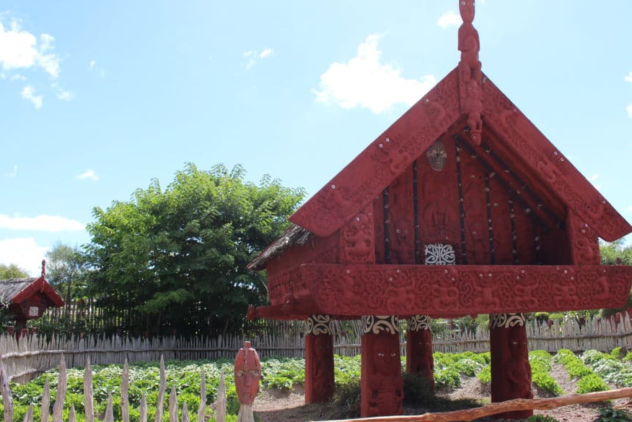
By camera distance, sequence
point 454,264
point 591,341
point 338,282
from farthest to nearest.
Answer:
point 591,341 → point 454,264 → point 338,282

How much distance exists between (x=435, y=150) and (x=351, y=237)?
1.89m

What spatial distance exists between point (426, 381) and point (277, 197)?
47.3 ft

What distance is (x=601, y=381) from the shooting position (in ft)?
29.5

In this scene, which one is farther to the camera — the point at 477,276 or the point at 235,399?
the point at 235,399

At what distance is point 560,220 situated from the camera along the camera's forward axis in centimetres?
695

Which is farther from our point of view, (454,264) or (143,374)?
(143,374)

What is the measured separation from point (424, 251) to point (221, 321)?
15.1 m

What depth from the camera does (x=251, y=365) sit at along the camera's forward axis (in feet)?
13.2

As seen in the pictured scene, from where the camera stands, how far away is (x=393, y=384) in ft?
21.1

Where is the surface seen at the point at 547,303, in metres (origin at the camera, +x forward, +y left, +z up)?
(6.21, -2.62, -1.04)

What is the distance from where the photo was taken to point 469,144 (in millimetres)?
6992

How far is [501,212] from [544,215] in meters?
0.55

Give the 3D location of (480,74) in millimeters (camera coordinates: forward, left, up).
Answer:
(6520, -1954, 1628)

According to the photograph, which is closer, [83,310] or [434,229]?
[434,229]

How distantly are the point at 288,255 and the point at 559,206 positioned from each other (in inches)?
151

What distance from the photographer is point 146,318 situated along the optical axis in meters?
20.5

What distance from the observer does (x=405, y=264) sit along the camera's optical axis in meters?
5.95

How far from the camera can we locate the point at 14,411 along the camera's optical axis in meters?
8.69

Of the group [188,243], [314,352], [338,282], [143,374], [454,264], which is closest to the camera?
[338,282]

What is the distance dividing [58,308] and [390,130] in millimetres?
18022

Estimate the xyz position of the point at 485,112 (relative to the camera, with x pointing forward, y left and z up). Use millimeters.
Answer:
(6479, -2008, 1164)

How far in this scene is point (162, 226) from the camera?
66.7 feet
